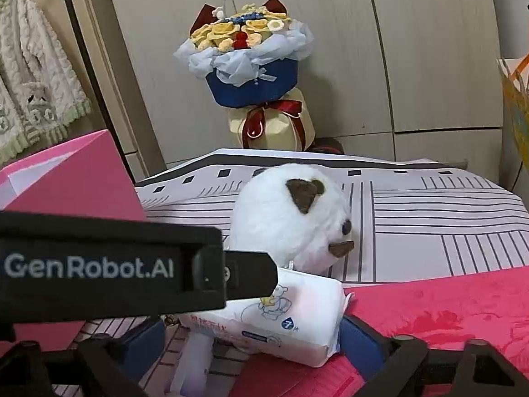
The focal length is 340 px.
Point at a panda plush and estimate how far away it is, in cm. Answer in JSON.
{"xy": [289, 213], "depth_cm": 17.9}
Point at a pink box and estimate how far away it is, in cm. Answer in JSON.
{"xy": [76, 178], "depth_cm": 23.4}
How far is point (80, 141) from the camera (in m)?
0.282
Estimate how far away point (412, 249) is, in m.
0.231
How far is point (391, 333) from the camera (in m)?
0.145
